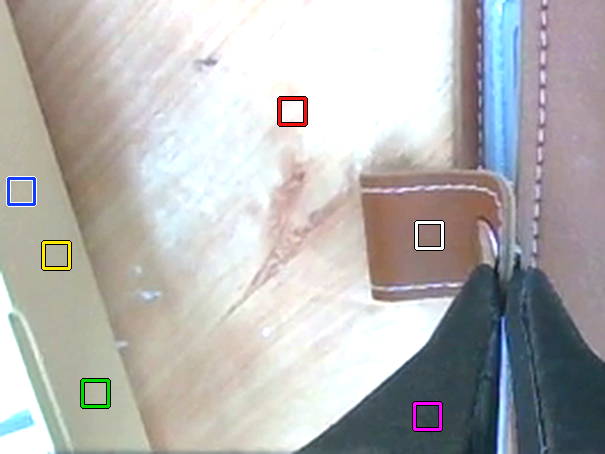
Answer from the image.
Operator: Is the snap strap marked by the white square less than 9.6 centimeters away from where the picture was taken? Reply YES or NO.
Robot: NO
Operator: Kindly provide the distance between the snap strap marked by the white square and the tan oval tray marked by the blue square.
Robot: 5.9 centimeters
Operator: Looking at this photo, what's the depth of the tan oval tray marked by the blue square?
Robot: 14.4 centimeters
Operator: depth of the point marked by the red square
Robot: 16.9 centimeters
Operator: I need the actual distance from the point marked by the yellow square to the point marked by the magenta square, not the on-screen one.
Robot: 8.0 centimeters
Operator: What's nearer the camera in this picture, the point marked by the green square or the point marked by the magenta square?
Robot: the point marked by the magenta square
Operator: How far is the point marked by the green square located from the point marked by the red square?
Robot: 5.3 centimeters
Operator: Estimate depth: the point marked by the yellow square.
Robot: 15.2 centimeters
